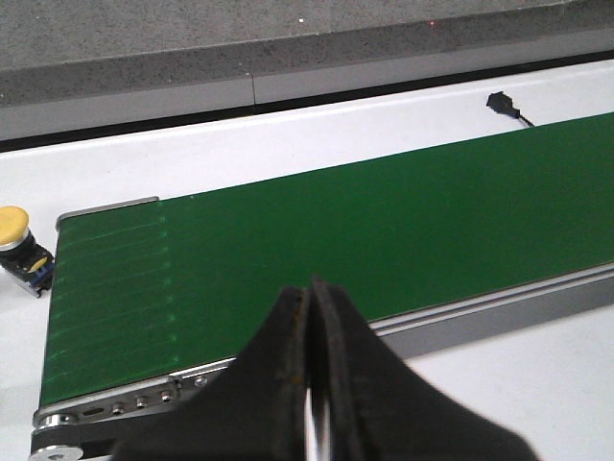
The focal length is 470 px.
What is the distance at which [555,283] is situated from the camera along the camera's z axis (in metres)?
0.331

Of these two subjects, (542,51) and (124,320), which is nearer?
(124,320)

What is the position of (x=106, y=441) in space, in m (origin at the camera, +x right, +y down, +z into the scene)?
(-0.115, 0.132, 0.270)

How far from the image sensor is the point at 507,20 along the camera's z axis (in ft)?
1.794

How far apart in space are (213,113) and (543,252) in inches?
15.15

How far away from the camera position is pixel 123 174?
0.496 meters

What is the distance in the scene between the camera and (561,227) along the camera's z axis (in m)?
0.354

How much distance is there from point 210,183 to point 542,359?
0.336 meters

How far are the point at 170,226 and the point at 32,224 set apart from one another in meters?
0.181

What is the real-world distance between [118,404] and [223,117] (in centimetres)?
36.4

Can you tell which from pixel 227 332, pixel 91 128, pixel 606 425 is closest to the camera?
pixel 227 332

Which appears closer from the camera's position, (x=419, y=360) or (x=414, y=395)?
(x=414, y=395)

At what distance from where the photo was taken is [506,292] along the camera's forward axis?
32.2cm

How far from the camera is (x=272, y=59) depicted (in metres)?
0.518

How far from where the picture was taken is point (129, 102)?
1.710 feet

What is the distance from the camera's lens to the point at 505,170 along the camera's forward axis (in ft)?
1.301

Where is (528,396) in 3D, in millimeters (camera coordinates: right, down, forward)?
(158, 134, 340)

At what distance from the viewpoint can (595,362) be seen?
1.167 feet

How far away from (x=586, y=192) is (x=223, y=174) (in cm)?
33.4

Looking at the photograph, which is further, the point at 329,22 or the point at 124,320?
the point at 329,22

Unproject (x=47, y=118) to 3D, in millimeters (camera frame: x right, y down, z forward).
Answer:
(-282, -98, 514)

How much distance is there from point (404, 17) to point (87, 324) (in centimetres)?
43.4

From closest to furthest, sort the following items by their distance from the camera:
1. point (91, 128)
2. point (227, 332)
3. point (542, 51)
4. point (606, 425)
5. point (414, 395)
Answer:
point (414, 395) → point (227, 332) → point (606, 425) → point (91, 128) → point (542, 51)
